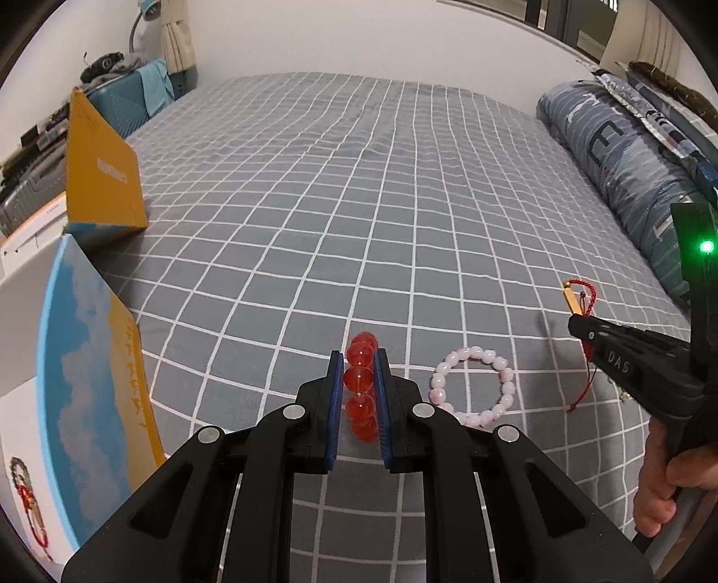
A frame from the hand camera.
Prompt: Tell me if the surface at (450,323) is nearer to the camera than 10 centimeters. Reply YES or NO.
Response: NO

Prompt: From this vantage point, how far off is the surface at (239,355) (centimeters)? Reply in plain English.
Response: The surface at (239,355) is at a depth of 19.6 centimeters.

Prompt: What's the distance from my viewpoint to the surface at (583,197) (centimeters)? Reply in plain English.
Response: The camera sees the surface at (583,197) at a depth of 49.0 centimeters.

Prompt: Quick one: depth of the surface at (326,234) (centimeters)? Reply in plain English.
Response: In this image, the depth of the surface at (326,234) is roughly 29.8 centimeters.

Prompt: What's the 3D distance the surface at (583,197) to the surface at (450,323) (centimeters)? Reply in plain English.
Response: Between the surface at (583,197) and the surface at (450,323), the distance is 62.0 centimeters.

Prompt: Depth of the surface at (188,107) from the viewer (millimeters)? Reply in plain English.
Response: From the lens, the surface at (188,107) is about 645 millimeters away.

